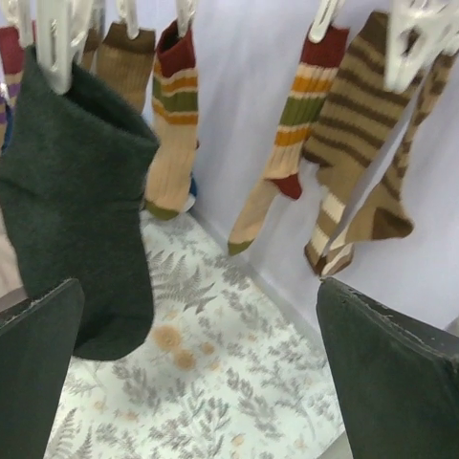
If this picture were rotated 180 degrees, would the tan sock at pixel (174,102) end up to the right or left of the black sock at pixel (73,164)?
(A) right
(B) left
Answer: B
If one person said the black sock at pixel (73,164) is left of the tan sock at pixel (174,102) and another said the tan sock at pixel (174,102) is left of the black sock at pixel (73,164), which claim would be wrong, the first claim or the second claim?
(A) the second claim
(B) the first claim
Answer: A
